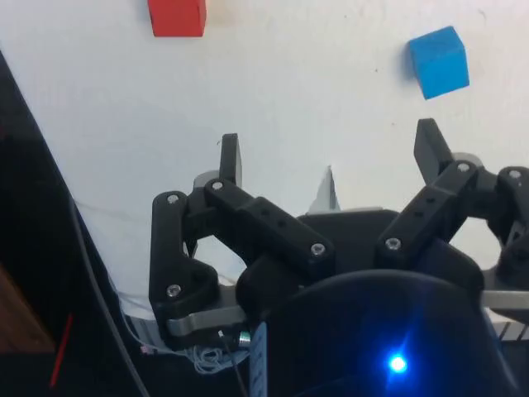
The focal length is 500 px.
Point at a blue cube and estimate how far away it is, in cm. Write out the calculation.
Pixel: (440, 60)
Edge pixels: (430, 33), (450, 91)
Apparent size = sqrt((450 - 430)^2 + (91 - 33)^2) = 61 px
Real size ≈ 6.7 cm
Distance = focal length * real size / apparent size = 500 * 6.7 / 61 = 54.9 cm
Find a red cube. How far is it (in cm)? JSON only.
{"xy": [177, 16], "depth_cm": 49.3}
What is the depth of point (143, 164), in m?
0.695
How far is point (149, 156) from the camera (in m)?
0.685
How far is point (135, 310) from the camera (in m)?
0.946
